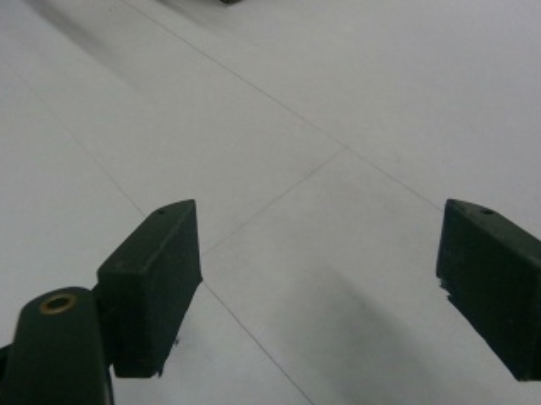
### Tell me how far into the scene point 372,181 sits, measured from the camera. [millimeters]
Roughly 166 mm

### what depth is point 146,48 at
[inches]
Roughly 9.2 in

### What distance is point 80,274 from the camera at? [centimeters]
Roughly 14.1 cm

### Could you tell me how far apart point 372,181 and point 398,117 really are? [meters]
Roughly 0.049 m

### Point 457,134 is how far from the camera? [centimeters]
Roughly 18.4 cm

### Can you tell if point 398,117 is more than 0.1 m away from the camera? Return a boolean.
True

